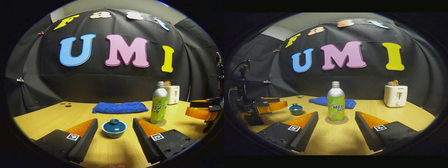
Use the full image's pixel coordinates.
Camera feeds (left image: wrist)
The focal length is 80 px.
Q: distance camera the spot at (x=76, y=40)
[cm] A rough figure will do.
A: 51 cm.
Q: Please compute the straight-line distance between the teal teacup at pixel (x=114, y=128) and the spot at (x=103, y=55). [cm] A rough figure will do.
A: Around 54 cm.
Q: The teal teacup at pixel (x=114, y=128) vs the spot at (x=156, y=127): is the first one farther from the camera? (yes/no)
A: Yes.
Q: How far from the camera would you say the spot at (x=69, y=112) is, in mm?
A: It's 369 mm away.
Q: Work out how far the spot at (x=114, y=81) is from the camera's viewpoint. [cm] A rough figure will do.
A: Estimated at 57 cm.
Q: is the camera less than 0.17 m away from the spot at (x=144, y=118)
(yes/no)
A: No.
